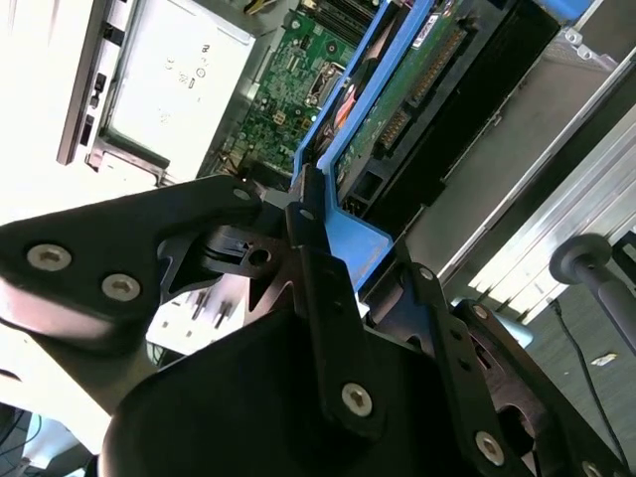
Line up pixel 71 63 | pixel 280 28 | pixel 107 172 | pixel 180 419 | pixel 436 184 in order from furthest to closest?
1. pixel 280 28
2. pixel 107 172
3. pixel 71 63
4. pixel 436 184
5. pixel 180 419

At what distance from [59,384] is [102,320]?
0.014 meters

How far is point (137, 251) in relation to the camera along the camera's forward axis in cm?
7.7

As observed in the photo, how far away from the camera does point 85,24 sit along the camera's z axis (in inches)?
10.15

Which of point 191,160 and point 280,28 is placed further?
point 280,28

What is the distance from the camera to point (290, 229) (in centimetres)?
10.9

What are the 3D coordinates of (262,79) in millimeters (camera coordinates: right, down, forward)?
(-58, -168, 422)

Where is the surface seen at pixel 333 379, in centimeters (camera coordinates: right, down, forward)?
(0.3, 2.5, 6.8)

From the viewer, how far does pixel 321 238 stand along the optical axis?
11.2 cm

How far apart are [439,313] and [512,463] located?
0.040 metres

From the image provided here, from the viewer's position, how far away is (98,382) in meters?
0.064

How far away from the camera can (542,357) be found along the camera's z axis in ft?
5.948

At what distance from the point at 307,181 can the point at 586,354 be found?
2140 mm

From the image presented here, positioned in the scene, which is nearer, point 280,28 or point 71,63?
point 71,63

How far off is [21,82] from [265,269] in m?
0.294

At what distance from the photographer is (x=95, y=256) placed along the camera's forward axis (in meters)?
0.072

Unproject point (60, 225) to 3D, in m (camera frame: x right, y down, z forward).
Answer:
(-0.048, -0.002, 0.074)

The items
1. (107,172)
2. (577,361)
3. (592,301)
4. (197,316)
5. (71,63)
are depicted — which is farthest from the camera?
(577,361)

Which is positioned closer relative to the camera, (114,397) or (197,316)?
(114,397)

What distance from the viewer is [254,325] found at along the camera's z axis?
0.080 meters

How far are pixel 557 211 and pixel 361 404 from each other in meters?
0.548

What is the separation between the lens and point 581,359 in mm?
461

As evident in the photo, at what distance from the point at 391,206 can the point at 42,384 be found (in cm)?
11.0
